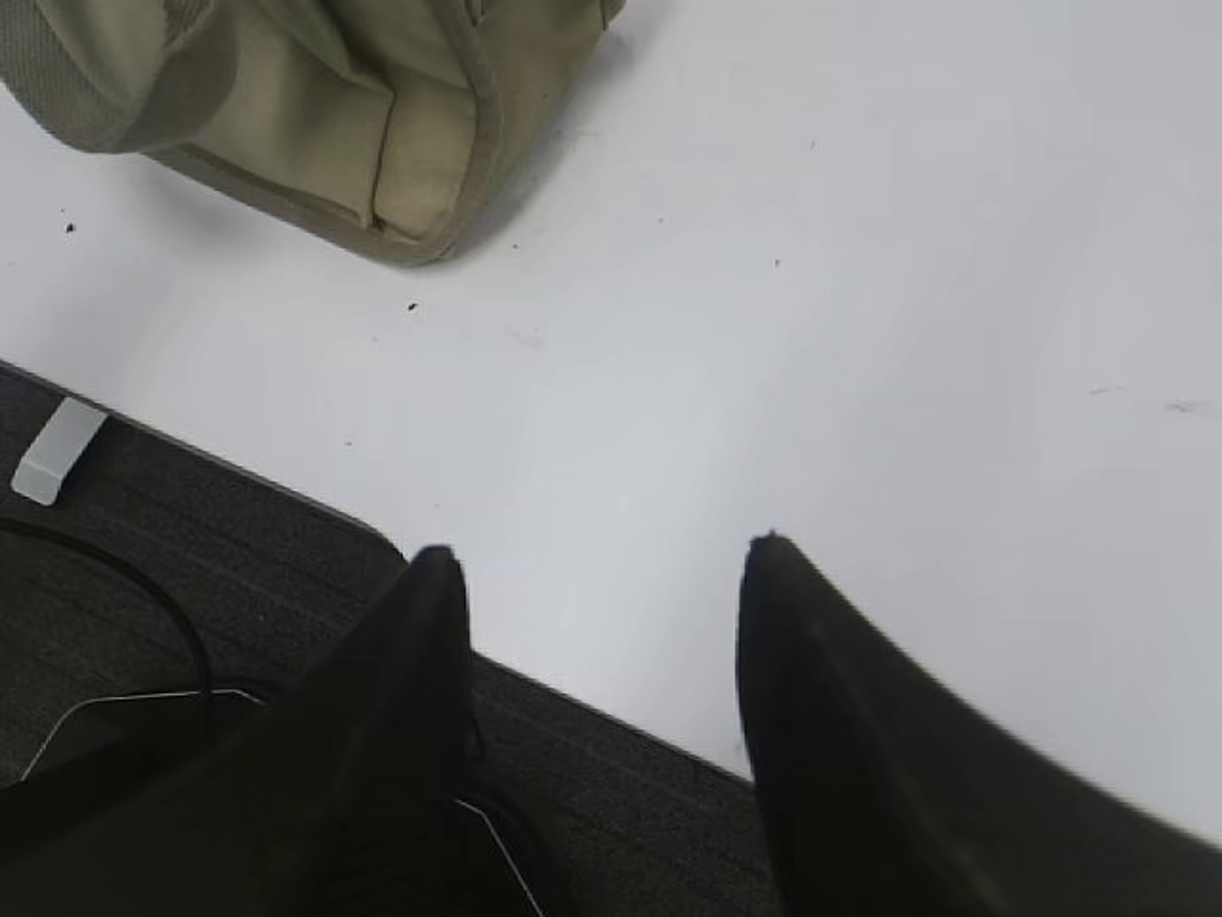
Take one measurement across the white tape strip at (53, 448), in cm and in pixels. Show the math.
True size ≈ 5.8 cm
Edges: (36, 437), (78, 464)
Size in pixels = √((78 - 36)² + (464 - 437)²) = 50 px
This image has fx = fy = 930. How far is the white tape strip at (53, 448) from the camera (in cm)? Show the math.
Distance = focal length · true size / size in pixels = 930 · 5.8 / 50 = 107.9 cm
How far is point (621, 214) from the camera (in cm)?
38.0
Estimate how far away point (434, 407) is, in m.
0.347
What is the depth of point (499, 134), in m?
0.330
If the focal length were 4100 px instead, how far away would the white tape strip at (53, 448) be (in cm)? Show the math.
Distance = focal length · true size / size in pixels = 4100 · 5.8 / 50 = 475.6 cm
